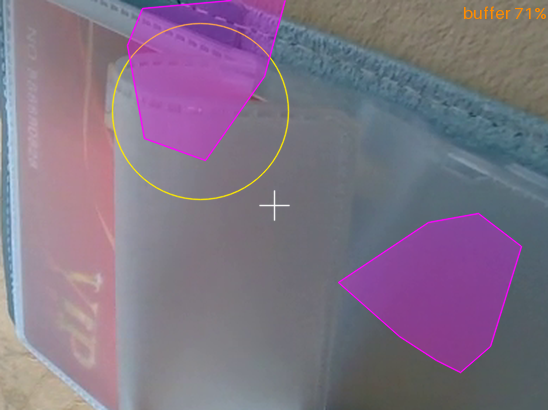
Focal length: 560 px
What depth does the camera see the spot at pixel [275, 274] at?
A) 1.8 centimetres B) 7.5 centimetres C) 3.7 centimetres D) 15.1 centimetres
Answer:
B)
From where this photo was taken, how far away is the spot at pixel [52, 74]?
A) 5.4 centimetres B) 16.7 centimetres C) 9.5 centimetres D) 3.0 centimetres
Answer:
C)
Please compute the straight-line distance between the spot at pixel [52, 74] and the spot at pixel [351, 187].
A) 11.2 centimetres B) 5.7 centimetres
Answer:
B)
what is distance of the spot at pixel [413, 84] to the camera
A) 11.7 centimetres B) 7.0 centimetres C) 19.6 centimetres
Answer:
B)
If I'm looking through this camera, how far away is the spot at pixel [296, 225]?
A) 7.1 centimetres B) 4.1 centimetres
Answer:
A)
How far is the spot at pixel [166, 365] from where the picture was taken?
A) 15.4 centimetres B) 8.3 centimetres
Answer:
B)
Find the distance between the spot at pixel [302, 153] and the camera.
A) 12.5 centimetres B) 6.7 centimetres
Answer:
B)
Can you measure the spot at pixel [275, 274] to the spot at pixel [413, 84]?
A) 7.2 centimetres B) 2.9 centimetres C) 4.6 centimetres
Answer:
B)
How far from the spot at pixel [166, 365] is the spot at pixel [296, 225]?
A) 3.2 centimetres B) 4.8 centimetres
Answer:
A)
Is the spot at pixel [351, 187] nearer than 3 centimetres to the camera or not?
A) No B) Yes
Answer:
A)
